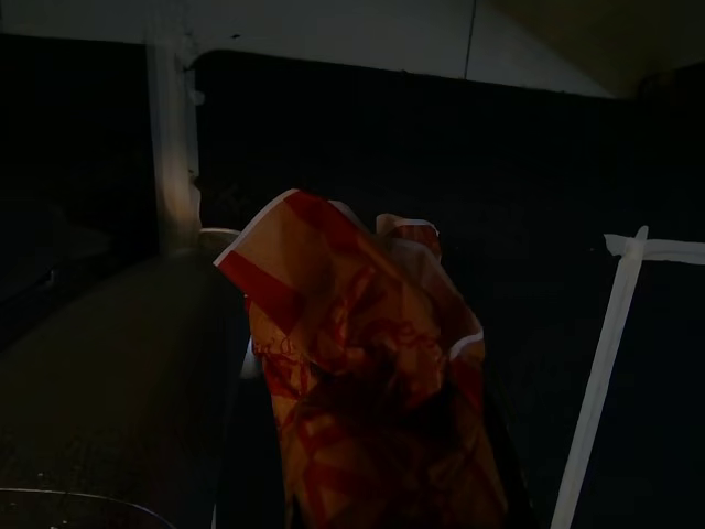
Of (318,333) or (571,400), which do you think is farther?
(571,400)

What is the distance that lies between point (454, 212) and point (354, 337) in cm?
52.7

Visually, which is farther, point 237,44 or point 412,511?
point 237,44

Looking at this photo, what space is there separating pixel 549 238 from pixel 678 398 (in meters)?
0.314

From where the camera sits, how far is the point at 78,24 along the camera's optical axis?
1.758 feet

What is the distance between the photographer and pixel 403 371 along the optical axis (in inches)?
2.88

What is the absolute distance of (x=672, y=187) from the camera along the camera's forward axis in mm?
596

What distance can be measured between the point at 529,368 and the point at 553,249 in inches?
6.62

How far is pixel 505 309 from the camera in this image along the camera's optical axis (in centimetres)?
60.0

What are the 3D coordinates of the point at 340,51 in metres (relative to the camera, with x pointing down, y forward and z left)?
(-0.258, 0.550, 0.011)

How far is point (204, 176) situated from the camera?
558 mm

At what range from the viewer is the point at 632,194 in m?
0.594

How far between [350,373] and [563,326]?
613 millimetres

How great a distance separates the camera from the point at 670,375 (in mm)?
633

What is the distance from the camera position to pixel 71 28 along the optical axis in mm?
536

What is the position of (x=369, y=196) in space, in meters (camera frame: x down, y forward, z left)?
(-0.080, 0.570, -0.025)

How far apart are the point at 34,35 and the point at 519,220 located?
0.643 m

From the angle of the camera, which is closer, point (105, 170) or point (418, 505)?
point (418, 505)

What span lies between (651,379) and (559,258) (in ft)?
0.768

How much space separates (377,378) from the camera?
7.4 cm

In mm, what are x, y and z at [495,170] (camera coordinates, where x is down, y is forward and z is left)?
(-116, 577, -189)
